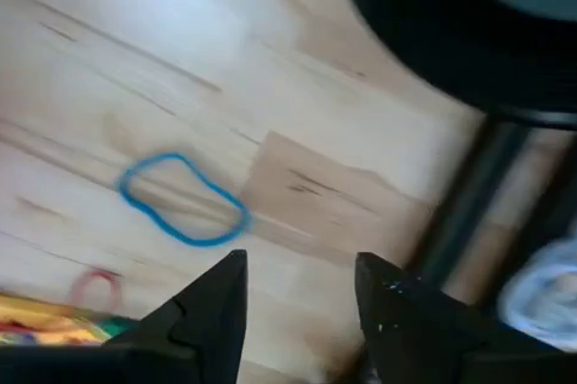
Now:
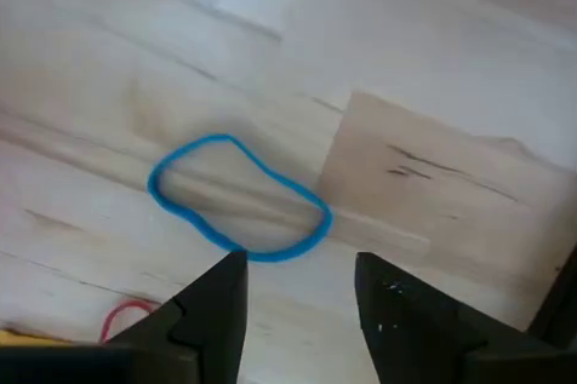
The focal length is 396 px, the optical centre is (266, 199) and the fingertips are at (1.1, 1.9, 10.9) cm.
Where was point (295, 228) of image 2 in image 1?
[223, 224]
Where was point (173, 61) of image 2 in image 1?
[144, 99]
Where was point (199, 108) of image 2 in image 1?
[160, 134]
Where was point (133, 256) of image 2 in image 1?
[101, 237]
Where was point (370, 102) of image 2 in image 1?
[279, 139]
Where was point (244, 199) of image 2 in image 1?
[188, 201]
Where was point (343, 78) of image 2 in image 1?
[263, 121]
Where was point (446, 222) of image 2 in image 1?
[329, 225]
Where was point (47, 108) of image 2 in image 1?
[44, 123]
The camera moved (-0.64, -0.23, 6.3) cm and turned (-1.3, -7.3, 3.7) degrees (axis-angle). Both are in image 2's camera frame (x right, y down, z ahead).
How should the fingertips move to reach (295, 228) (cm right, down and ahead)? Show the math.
Match in image 1: (223, 224)
Lens distortion: small
With the camera's turn undone = (223, 224) rotated by (1.3, 7.3, -3.7) degrees = (275, 216)
Disparity in x = 275 − 295 = -20 px
Pixels from centre = 275 − 266 = 9 px
Depth = (focal length × move right − pixels from centre × move ahead) / disparity = (396 × (-0.64) − 9 × 6.3) / (-20) = (-253.44 − 56.7) / (-20) = -310.14 / (-20) = 15.5 cm
Right of the camera = (x − centre x) × depth / focal length = (295 − 266) × 15.5 / 396 = 1.1 cm
Down from the camera = (y − centre y) × depth / focal length = (228 − 199) × 15.5 / 396 = 1.1 cm
From the fingertips = (right, down, depth) − fingertips = (1.1, 1.1, 15.5) − (1.1, 1.9, 10.9) = (0.0, -0.8, 4.6) cm
Is that point where the fingertips would close? no
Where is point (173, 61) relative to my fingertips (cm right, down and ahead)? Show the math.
Match in image 1: (144, 99)
Lens distortion: small
With the camera's turn undone = (144, 99) rotated by (1.3, 7.3, -3.7) degrees = (191, 99)
Disparity in y = 99 − 61 = 38 px
Pixels from centre = 99 − 199 = -100 px
Depth = (focal length × move down − pixels from centre × move ahead) / disparity = (396 × (-0.23) − (-100) × 6.3) / 38 = (-91.08 − (-630)) / 38 = 538.92 / 38 = 14.2 cm
Right of the camera = (x − centre x) × depth / focal length = (173 − 266) × 14.2 / 396 = -3.3 cm
Down from the camera = (y − centre y) × depth / focal length = (61 − 199) × 14.2 / 396 = -4.9 cm
From the fingertips = (right, down, depth) − fingertips = (-3.3, -4.9, 14.2) − (1.1, 1.9, 10.9) = (-4.4, -6.8, 3.3) cm
Is that point where the fingertips would close? no
